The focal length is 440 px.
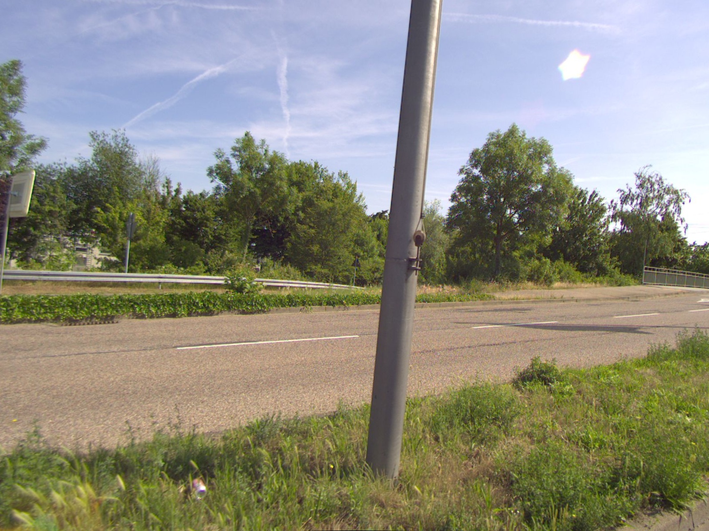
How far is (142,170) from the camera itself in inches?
1405

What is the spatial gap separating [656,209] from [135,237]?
34120 millimetres

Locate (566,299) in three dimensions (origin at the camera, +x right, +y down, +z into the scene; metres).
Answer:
(8.61, 1.35, 17.69)

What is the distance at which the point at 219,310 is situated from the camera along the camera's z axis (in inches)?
394

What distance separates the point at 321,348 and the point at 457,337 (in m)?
2.67

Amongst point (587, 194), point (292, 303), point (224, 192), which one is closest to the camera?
point (292, 303)

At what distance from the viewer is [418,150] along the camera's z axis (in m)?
2.27

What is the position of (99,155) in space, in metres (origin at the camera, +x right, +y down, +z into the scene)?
(-19.10, -7.90, 32.82)

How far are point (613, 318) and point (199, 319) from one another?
410 inches

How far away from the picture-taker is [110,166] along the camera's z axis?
3450cm

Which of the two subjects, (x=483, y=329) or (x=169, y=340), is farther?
(x=483, y=329)

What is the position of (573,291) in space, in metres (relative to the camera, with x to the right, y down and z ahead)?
(10.18, 1.16, 20.22)

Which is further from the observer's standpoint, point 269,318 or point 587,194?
point 587,194

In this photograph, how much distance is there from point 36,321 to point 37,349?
9.02 feet

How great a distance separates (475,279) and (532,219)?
4585 millimetres

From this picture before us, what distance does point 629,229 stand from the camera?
3229cm

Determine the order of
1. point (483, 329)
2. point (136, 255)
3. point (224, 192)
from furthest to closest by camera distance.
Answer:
point (224, 192) → point (136, 255) → point (483, 329)

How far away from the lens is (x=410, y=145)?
2.44 meters

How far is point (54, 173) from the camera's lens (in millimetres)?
34644

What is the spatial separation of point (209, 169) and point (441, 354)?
59.8 ft

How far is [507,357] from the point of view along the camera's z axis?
6224 millimetres

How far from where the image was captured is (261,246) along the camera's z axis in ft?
176

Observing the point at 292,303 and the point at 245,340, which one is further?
the point at 292,303
